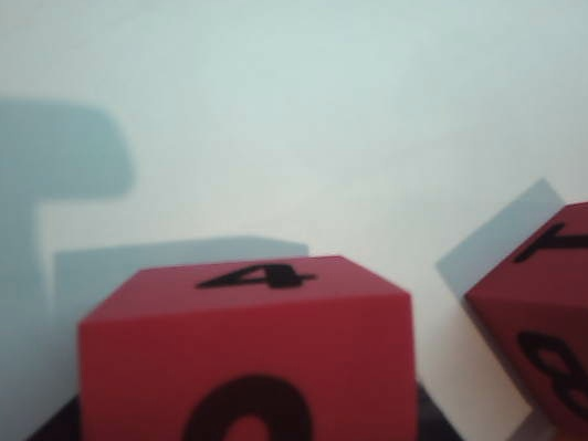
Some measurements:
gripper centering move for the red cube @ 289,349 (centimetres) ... 1 right and 2 up
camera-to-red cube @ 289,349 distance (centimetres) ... 8
